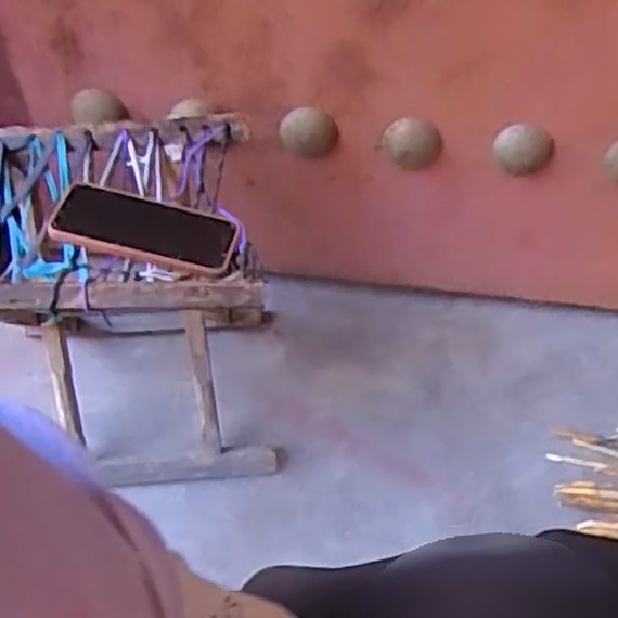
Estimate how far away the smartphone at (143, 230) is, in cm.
76.2
